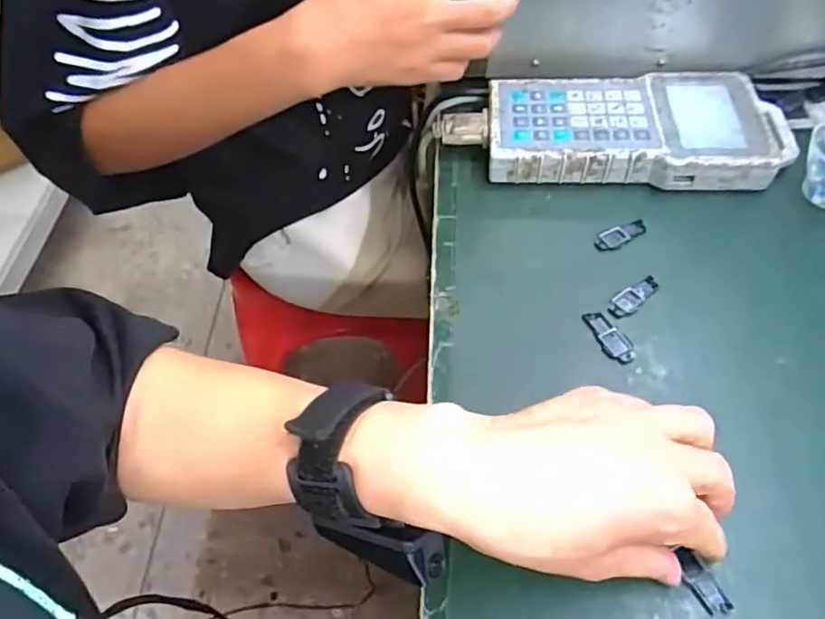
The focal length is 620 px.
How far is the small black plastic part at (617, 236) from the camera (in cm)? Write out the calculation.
Endpoints: (594, 245), (646, 228)
Real size ≈ 3.9 cm
Apparent size = √((646 − 594)² + (245 − 228)²) = 55 px
Distance = focal length × real size ÷ apparent size = 620 × 3.9 ÷ 55 = 44.0 cm
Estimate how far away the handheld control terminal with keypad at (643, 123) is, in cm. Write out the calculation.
Endpoints: (488, 132), (792, 132)
Real size ≈ 23.7 cm
Apparent size = 792 − 488 = 304 px
Distance = focal length × real size ÷ apparent size = 620 × 23.7 ÷ 304 = 48.3 cm
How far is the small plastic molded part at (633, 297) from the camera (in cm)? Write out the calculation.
Endpoints: (610, 313), (655, 280)
Real size ≈ 3.7 cm
Apparent size = √((655 − 610)² + (313 − 280)²) = 56 px
Distance = focal length × real size ÷ apparent size = 620 × 3.7 ÷ 56 = 41.0 cm
